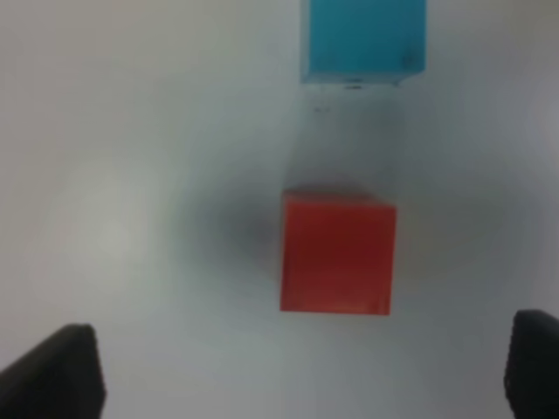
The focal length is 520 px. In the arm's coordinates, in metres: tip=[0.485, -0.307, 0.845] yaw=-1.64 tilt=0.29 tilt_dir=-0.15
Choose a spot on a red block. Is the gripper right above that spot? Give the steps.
Red block: at (338, 253)
Spot straight below the gripper: (286, 285)
Gap right in the picture ≈ 0.017 m
Gap up in the picture ≈ 0.010 m
Picture right, in the arm's axes = (cos(yaw), sin(yaw)) = (cos(-1.64), sin(-1.64)) = (-0.069, -0.998)
Picture up, in the arm's axes = (-sin(yaw), cos(yaw)) = (0.998, -0.069)
Move = gap right × picture right + gap up × picture up = 0.017 × (-0.069, -0.998) + 0.010 × (0.998, -0.069) = (0.009, -0.018) m
Goal = tip + move = (0.485, -0.307) + (0.009, -0.018) = (0.494, -0.325) m
Distance to move = √(0.009² + (-0.018)²) = 0.02012 m
Lined up (within 0.02 m)? 0.02012 ≥ 0.02, so no
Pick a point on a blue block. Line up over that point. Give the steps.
Blue block: at (362, 39)
Spot straight below the gripper: (286, 285)
Gap right in the picture ≈ 0.025 m
Gap up in the picture ≈ 0.081 m
Picture right, in the arm's axes = (cos(yaw), sin(yaw)) = (cos(-1.64), sin(-1.64)) = (-0.069, -0.998)
Picture up, in the arm's axes = (-sin(yaw), cos(yaw)) = (0.998, -0.069)
Move = gap right × picture right + gap up × picture up = 0.025 × (-0.069, -0.998) + 0.081 × (0.998, -0.069) = (0.079, -0.031) m
Goal = tip + move = (0.485, -0.307) + (0.079, -0.031) = (0.564, -0.338) m
Distance to move = √(0.079² + (-0.031)²) = 0.085 m
Lined up already (within 0.02 m)? 0.085 ≥ 0.02, so no
